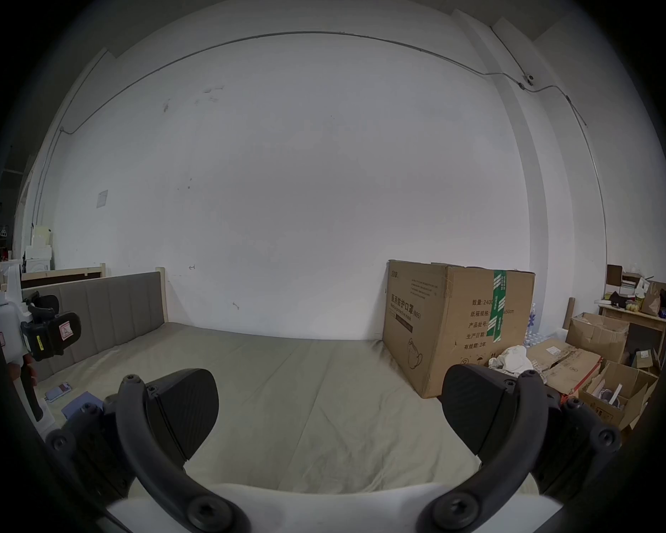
Operator: How far back is point (x=427, y=205) relative to point (x=400, y=399), as seen by the camera?
Robot: 57.3cm
Operator: What's the depth of point (x=407, y=105) in this frame?
Robot: 113.0cm
Operator: If I'm looking through this camera, how far away is point (x=424, y=250)?
Robot: 120.0cm
